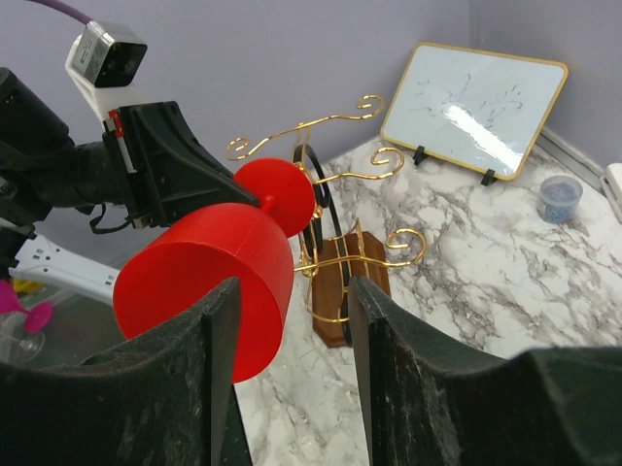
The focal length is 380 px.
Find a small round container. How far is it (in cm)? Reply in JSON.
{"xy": [560, 191], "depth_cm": 61.1}
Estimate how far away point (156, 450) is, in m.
0.068
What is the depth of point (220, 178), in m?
0.314
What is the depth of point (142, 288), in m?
0.187
